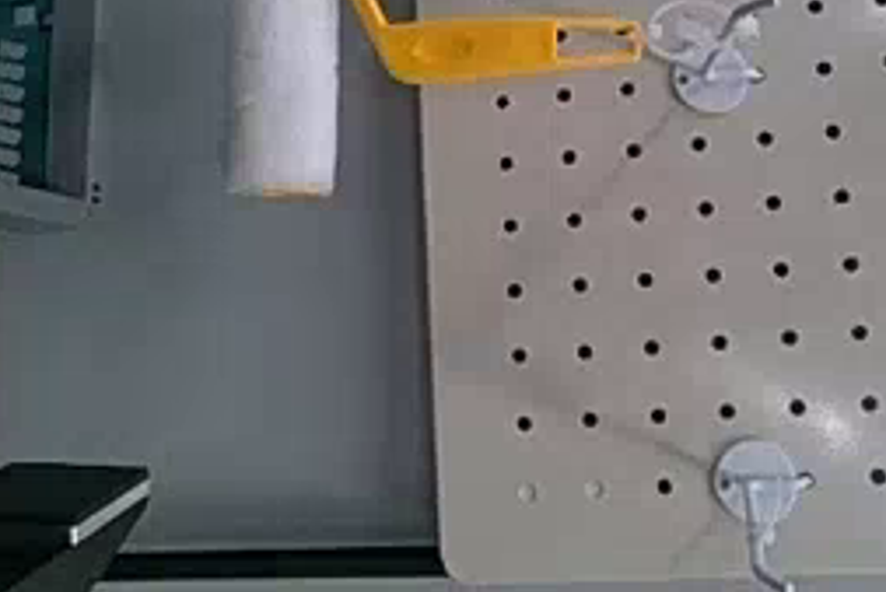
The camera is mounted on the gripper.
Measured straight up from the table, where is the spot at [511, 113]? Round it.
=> 3 centimetres
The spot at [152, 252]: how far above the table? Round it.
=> 0 centimetres
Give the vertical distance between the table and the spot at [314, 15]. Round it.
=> 11 centimetres
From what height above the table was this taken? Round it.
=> 37 centimetres
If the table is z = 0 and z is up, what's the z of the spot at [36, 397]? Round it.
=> 0 centimetres
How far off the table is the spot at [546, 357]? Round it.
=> 3 centimetres
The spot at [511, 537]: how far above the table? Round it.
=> 3 centimetres
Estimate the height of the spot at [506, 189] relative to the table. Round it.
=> 3 centimetres
